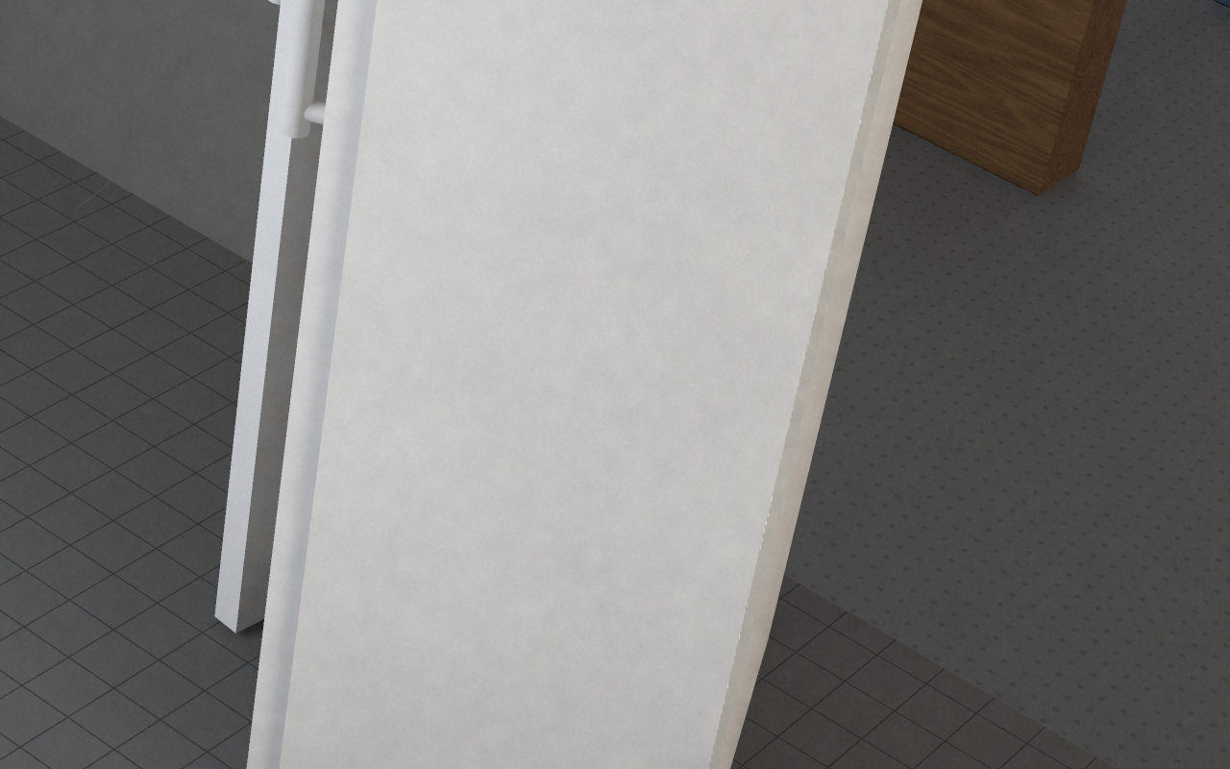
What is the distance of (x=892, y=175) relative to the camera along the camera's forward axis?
11.176ft

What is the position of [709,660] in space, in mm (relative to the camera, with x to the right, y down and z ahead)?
(34, 99, 1096)

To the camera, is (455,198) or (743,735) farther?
(743,735)

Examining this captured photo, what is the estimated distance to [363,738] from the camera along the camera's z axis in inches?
45.36

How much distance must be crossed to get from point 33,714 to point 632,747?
281mm

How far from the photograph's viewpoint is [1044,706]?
8.805 ft

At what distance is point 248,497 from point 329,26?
222 mm

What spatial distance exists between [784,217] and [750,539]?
13.0cm

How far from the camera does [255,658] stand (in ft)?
4.300

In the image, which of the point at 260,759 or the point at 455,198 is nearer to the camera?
the point at 455,198

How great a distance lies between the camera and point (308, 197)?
1204 mm

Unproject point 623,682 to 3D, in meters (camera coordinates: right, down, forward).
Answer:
(0.003, 0.109, 1.110)

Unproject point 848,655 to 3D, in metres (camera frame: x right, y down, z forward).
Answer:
(0.105, 0.122, 1.377)

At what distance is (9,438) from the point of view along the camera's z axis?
140.9 cm

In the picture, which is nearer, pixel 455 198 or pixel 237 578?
pixel 455 198

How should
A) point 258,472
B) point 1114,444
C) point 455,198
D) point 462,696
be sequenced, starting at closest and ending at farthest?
point 455,198
point 462,696
point 258,472
point 1114,444

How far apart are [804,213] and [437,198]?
4.87 inches

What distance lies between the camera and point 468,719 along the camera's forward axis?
1.136 meters

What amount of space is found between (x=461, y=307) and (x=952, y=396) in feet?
6.765

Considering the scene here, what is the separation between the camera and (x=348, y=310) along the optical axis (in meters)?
1.049

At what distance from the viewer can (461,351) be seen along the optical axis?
1.048 meters

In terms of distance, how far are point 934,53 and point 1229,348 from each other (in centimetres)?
48.8

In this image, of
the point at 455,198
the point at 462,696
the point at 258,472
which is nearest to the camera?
the point at 455,198
